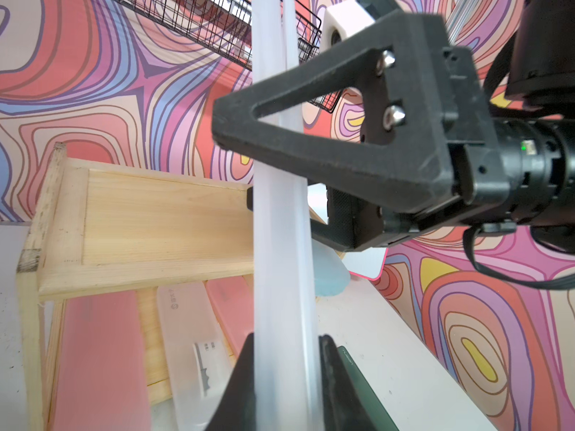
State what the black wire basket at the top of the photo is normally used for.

It is normally used for holding or storing items.

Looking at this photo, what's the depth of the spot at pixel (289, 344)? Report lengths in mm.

78

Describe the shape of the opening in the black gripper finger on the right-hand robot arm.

The opening is roughly triangular.

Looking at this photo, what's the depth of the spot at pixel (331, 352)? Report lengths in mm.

81

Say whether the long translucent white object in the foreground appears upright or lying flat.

Upright

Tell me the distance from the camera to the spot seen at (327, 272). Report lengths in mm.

259

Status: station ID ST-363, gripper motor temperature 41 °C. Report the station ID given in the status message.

The station ID is ST-363.

